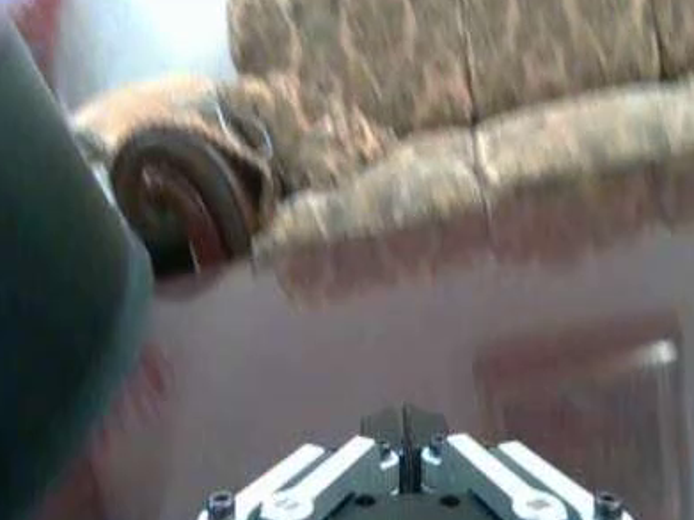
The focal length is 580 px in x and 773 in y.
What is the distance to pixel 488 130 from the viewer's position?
1653 mm

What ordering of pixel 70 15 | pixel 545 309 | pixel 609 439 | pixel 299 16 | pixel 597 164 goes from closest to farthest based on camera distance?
1. pixel 609 439
2. pixel 545 309
3. pixel 597 164
4. pixel 299 16
5. pixel 70 15

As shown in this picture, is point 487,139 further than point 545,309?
Yes

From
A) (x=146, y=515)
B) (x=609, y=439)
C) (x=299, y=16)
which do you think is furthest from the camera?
(x=299, y=16)

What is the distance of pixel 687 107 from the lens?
49.75 inches

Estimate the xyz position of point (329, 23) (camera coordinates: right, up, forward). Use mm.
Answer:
(-53, 572, 1851)

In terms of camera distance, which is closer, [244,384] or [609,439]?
[609,439]

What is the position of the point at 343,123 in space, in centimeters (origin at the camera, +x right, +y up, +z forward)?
(-0.6, 28.6, 159.9)

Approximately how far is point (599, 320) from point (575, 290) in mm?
64

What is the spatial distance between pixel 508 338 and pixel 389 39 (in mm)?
1388

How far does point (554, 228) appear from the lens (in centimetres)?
77.1

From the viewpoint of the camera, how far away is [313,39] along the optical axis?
1.863 m

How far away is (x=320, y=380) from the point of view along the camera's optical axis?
584 millimetres

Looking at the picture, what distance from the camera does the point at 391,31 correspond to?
1.819 meters

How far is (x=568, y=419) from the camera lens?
438 millimetres

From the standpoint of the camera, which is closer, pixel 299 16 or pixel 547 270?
pixel 547 270

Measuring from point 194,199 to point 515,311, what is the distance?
97.8 centimetres

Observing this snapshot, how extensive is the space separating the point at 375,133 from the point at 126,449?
1.234m

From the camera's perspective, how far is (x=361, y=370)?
581 millimetres

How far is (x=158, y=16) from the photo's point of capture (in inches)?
89.80

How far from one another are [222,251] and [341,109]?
0.485 meters

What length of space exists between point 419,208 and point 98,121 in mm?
1147

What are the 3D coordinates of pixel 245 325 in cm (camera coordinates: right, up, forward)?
(-12.8, -6.2, 75.0)
